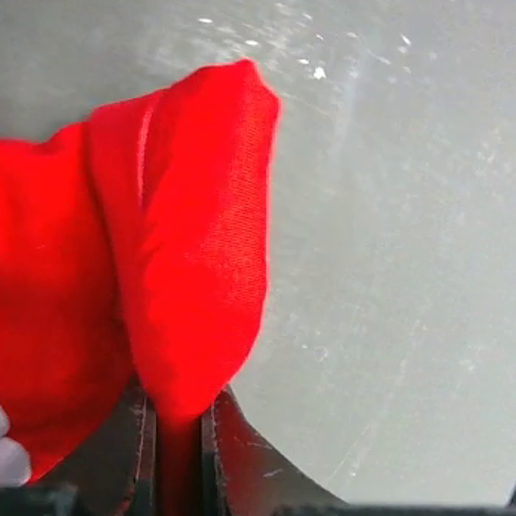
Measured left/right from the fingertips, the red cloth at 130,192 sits 1.1 centimeters to the left.
